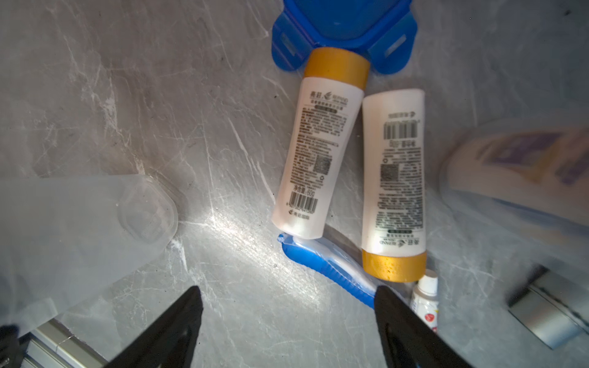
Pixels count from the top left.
- In the wrist camera image, what side-to-side and up-down translation aligns the tool tip with the toothpaste tube located at [425, 303]? Measure in m.
- right 0.097 metres, then down 0.051 metres
- Where do I need to move, side to side and up and down, to be pointing at the loose blue lid located at [344, 25]? Measure in m.
- right 0.036 metres, then up 0.112 metres
- Does the ray from the fingers go within 0.04 metres of the blue toothbrush located at [332, 270]? Write 1 for yes and 0 for no.
- 0
- How deep is the loose blue lid located at [344, 25] relative to the fingertips, in the gripper's pointing direction? Measure in m.
- approx. 0.103 metres
